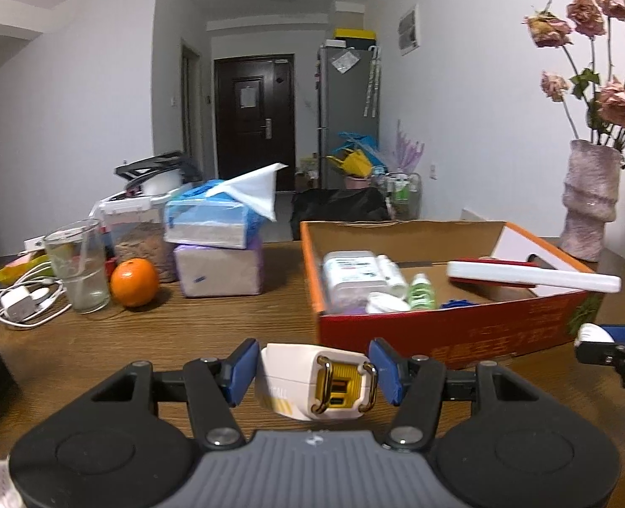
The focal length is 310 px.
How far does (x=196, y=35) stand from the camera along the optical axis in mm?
3048

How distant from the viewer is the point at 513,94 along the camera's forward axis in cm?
94.6

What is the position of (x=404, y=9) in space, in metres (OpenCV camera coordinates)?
(0.687, -1.888, 1.782)

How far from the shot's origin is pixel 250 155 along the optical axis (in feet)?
14.675

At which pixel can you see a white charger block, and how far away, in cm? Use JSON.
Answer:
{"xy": [313, 382], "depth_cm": 11.5}

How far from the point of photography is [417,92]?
1.855 m

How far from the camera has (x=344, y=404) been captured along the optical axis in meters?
0.119

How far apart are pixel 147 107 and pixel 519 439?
278.6 cm

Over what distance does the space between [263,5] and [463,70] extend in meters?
3.251

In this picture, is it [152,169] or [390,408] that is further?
[152,169]

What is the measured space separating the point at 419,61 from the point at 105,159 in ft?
8.425

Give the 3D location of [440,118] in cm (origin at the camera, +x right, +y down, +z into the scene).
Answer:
(74.2, -79.6, 160.0)

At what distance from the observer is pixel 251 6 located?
3096 millimetres

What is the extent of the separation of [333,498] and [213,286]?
34.8 cm

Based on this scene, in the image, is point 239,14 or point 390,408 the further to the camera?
point 239,14

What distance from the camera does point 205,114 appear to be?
3.755 m

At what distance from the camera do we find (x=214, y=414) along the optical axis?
6.7cm

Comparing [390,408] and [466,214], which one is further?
[466,214]
